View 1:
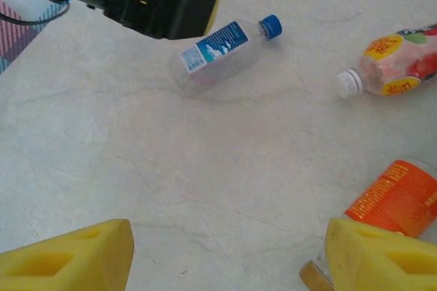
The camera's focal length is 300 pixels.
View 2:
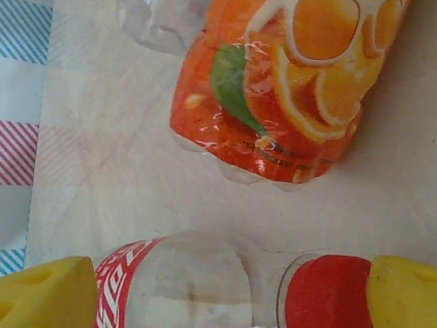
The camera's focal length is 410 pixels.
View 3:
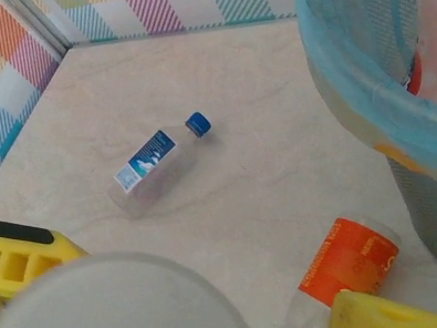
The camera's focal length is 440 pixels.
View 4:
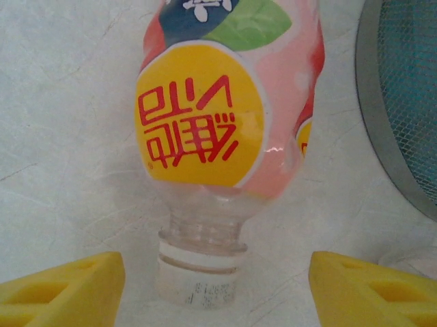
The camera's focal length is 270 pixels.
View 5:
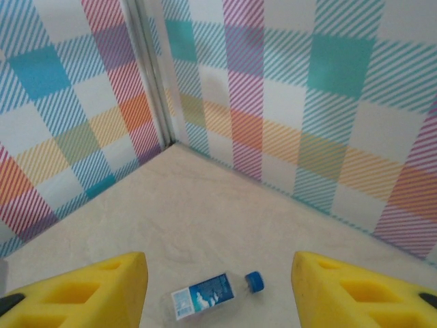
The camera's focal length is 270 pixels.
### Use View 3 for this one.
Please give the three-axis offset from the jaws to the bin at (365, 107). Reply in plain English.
3.5 inches right, 0.2 inches up and 4.6 inches forward to reach the bin at (365, 107).

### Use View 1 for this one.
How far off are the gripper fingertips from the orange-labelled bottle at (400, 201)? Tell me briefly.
Something like 9.0 inches.

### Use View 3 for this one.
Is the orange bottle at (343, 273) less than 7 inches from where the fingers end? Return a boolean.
False

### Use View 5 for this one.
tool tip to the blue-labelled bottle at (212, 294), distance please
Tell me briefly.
About 13.7 inches from the blue-labelled bottle at (212, 294).

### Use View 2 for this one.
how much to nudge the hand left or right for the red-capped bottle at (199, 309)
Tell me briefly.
Around 0.4 inches left.

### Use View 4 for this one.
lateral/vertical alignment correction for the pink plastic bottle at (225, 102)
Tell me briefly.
Just 0.1 inches right and 2.2 inches up.

